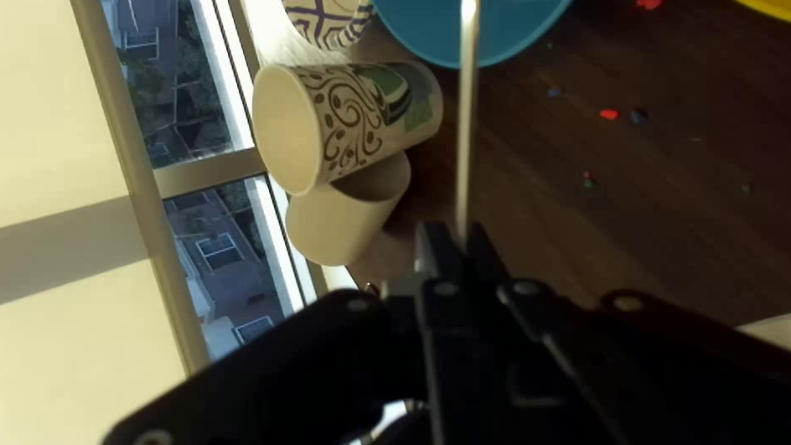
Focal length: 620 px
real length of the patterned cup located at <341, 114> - 12.7 cm
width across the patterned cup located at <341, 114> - 6.9 cm
